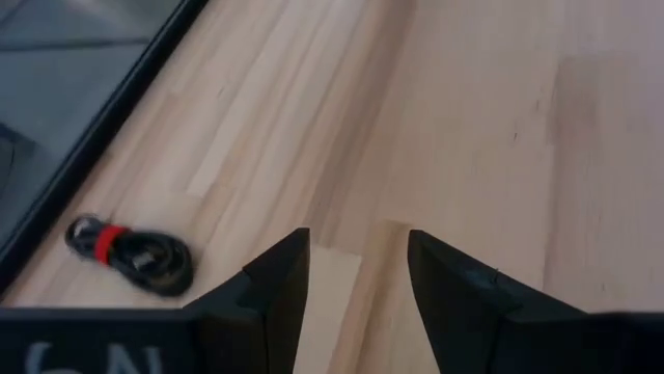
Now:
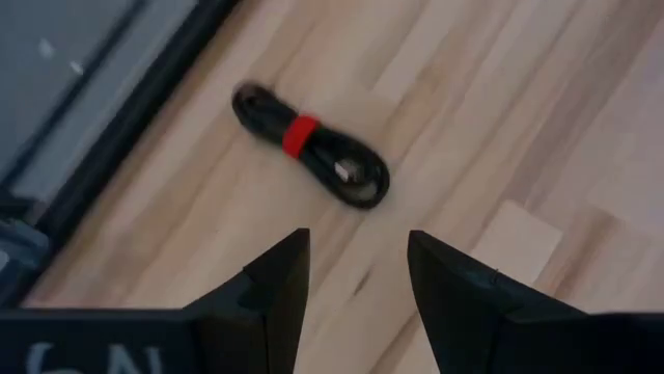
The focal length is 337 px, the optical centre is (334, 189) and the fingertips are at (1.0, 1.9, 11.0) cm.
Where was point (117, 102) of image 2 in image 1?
out of view
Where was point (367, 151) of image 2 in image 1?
[168, 240]
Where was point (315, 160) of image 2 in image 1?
[120, 261]
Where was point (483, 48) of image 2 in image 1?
[269, 134]
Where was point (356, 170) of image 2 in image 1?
[151, 259]
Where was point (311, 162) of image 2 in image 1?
[120, 266]
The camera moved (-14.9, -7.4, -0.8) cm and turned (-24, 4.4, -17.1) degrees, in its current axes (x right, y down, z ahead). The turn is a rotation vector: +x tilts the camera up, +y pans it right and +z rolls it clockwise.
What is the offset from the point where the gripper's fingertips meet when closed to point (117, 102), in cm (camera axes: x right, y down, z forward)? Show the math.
Match in image 1: out of view, so can't triangulate
Depth ~ 25.2 cm
Right of the camera ~ -16.4 cm
Down from the camera ~ -6.6 cm
From the fingertips = (right, down, depth) - fingertips = (-16.4, -6.6, 25.2) - (1.0, 1.9, 11.0) = (-17.4, -8.5, 14.2) cm
Would closing now pinch that exact spot? no
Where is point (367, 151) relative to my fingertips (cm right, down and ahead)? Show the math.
Match in image 1: (168, 240)
Lens distortion: small
With the camera's turn undone = (168, 240) rotated by (24, -4.4, 17.1) degrees = (137, 35)
Parallax in x = 137 - 367 = -230 px
Pixels from centre = 137 - 334 = -197 px
Depth = (focal length * move right - pixels from centre * move ahead) / parallax = (337 * (-14.9) - (-197) * (-0.8)) / (-230) = (-5021.3 - 157.6) / (-230) = -5178.9 / (-230) = 22.5 cm
Right of the camera = (x - centre x) * depth / focal length = (367 - 334) * 22.5 / 337 = 2.2 cm
Down from the camera = (y - centre y) * depth / focal length = (151 - 189) * 22.5 / 337 = -2.5 cm
From the fingertips = (right, down, depth) - fingertips = (2.2, -2.5, 22.5) - (1.0, 1.9, 11.0) = (1.2, -4.4, 11.5) cm
Would closing now pinch that exact spot? no
